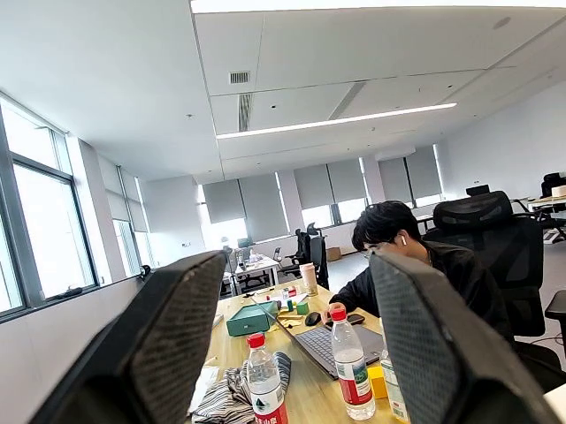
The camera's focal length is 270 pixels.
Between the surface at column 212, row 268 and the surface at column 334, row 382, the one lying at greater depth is the surface at column 334, row 382.
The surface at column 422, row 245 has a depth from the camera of 1001 mm.
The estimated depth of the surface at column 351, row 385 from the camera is 548 mm.
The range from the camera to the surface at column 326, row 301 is 1363 mm.
